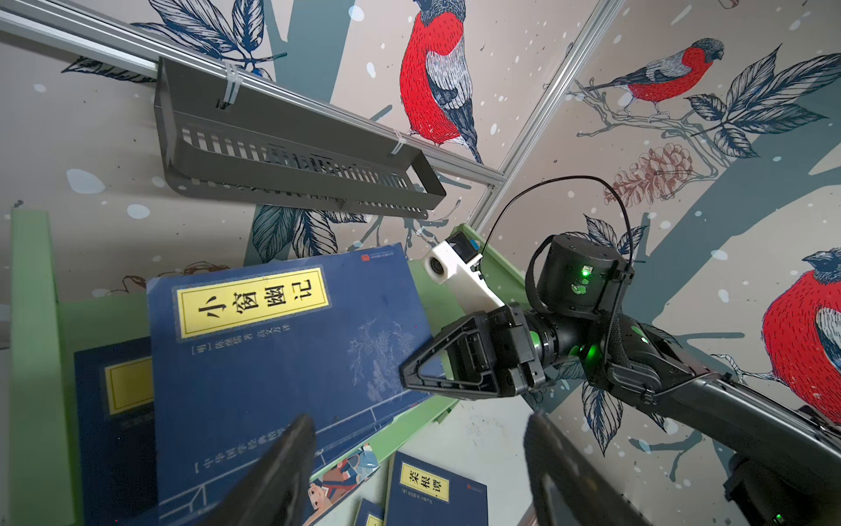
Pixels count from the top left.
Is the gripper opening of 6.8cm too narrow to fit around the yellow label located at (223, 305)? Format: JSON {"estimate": false}
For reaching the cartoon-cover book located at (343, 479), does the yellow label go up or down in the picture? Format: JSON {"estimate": "down"}
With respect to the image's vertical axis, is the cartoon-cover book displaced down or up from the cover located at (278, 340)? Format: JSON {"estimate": "down"}
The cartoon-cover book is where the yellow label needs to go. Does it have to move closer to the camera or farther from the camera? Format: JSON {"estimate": "farther"}
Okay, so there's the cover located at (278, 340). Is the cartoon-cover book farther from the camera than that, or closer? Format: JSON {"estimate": "farther"}
